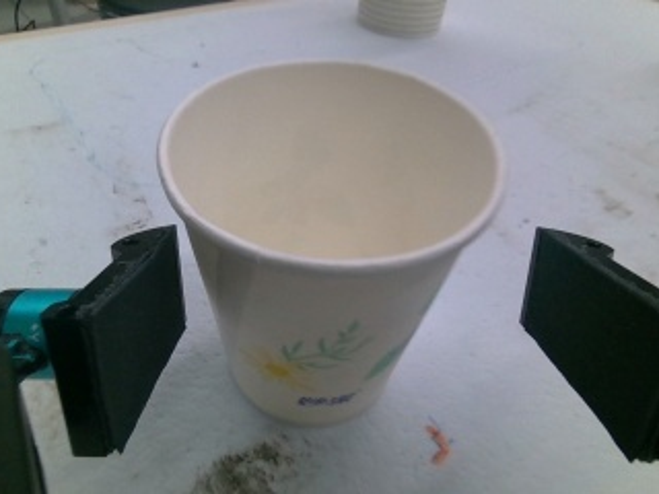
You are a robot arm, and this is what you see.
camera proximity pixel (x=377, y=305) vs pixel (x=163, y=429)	pixel (x=377, y=305)
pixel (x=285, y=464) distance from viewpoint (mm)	123
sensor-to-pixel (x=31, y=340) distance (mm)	71
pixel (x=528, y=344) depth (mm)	160
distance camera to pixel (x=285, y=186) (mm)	126
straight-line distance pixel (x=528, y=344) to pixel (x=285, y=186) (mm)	103
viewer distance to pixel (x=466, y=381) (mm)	147
